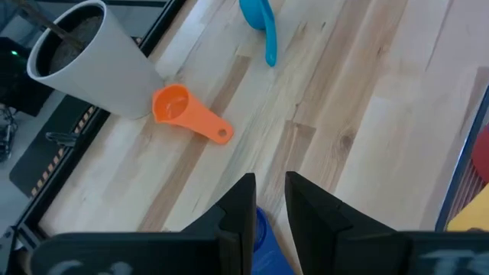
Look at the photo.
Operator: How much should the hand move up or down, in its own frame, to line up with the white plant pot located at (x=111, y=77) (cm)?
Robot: 2.2 cm up
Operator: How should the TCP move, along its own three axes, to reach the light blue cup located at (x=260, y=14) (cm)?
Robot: 0.9 cm right, 10.4 cm up and 29.5 cm forward
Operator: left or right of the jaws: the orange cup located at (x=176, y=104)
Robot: Left
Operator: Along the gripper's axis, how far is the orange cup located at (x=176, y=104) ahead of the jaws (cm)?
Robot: About 28.4 cm
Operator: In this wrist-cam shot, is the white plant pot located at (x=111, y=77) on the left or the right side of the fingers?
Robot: Left
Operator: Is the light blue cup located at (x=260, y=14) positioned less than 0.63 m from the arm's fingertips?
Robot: Yes
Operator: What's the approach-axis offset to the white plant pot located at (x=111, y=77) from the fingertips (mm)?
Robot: About 244 mm
